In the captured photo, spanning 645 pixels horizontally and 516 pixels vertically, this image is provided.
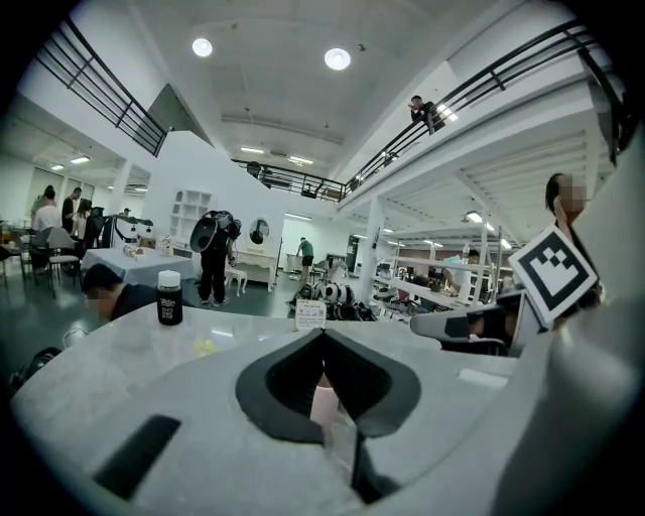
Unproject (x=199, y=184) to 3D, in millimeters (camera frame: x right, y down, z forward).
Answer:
(-2780, -1541, 2698)

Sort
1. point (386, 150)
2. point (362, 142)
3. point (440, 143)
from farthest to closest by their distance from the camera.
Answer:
point (362, 142)
point (386, 150)
point (440, 143)

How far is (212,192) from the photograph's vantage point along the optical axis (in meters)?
2.826

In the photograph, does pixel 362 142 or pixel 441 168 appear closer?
pixel 441 168

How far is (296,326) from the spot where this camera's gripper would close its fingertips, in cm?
46.4

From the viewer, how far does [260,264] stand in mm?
3049

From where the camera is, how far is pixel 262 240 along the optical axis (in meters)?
3.300

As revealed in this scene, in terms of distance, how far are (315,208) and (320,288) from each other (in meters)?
3.025

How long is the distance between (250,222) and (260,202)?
0.535m

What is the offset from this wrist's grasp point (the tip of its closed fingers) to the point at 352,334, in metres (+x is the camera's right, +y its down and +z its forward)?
(0.109, 0.267, 0.446)

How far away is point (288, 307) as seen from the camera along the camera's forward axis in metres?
2.402

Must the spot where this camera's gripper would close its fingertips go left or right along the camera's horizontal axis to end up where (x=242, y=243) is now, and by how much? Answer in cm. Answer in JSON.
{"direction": "left", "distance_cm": 177.4}

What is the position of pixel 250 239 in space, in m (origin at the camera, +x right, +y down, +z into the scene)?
(-1.607, -0.311, 3.191)

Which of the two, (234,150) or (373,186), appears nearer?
(373,186)

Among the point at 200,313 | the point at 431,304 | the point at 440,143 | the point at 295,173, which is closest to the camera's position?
the point at 200,313

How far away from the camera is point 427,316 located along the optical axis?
14.5 cm

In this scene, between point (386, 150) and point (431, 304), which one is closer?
point (431, 304)

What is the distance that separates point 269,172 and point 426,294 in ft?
17.958

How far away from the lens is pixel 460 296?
161.5cm

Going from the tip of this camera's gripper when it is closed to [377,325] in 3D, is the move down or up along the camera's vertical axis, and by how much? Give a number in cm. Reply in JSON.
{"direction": "down", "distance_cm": 29.2}

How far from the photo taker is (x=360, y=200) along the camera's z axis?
3.695 m

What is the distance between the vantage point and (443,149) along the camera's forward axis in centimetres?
140.2

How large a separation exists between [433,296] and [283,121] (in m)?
6.798

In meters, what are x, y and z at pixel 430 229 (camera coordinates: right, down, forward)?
(1.428, -0.319, 1.758)

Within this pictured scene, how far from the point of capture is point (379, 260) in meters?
2.943

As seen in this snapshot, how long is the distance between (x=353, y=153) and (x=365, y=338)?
574.3 centimetres

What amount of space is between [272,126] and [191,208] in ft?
14.666
